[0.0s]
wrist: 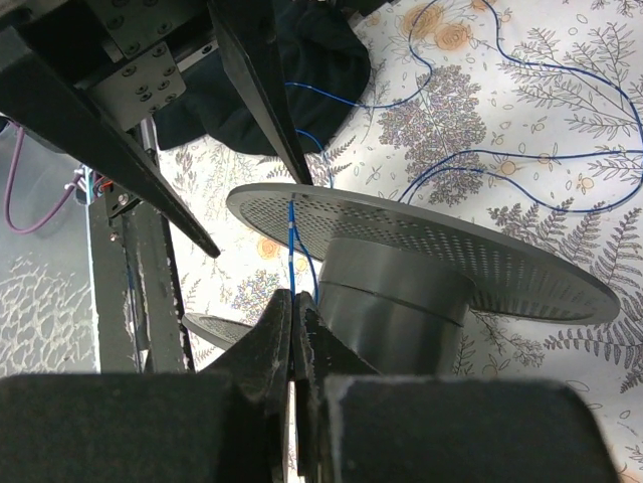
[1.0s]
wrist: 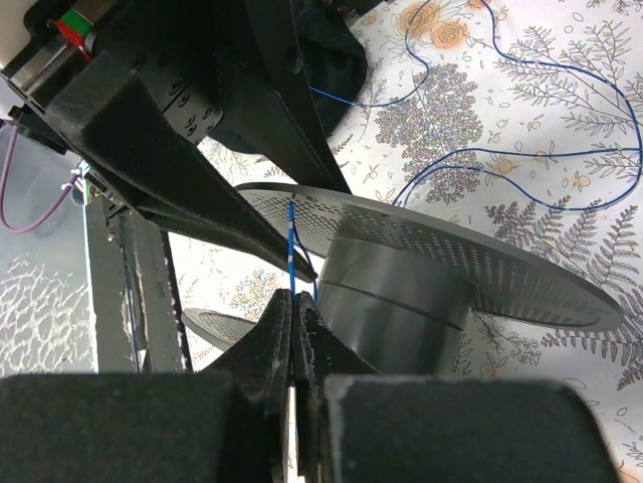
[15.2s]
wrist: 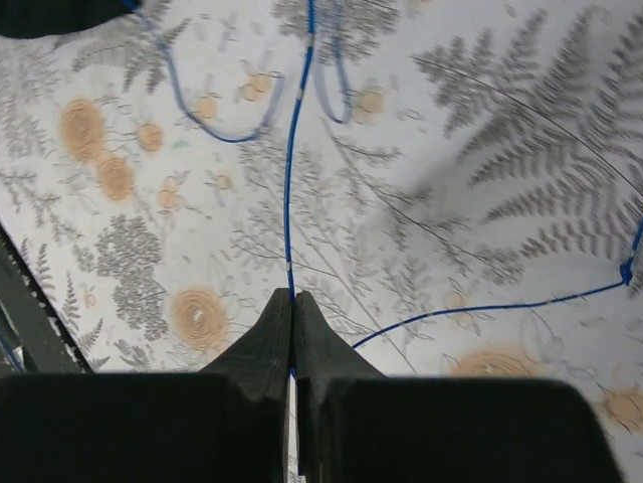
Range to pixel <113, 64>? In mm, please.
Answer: 262 mm
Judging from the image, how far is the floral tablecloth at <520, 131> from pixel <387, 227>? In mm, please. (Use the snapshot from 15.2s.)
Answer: 73 mm
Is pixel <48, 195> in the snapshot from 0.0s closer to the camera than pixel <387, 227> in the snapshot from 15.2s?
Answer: no
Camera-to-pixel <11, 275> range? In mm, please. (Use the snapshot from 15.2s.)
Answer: 324 mm
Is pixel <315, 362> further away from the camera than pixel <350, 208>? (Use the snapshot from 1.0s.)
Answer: no
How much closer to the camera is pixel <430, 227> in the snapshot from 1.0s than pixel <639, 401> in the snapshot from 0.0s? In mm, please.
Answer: 99 mm
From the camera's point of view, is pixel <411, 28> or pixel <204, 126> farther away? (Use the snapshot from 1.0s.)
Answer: pixel <411, 28>
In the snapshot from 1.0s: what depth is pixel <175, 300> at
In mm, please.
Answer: 448 mm
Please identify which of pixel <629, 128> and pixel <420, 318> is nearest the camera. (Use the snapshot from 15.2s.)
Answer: pixel <629, 128>
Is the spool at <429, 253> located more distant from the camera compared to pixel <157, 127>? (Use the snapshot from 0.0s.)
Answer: no
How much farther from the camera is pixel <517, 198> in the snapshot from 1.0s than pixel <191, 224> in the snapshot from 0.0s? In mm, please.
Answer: 130 mm
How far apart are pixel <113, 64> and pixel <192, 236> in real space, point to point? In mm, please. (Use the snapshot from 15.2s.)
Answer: 118 mm
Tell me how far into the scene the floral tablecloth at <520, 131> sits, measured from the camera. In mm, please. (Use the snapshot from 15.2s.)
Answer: 196 mm
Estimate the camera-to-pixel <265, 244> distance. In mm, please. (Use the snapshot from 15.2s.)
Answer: 245 mm
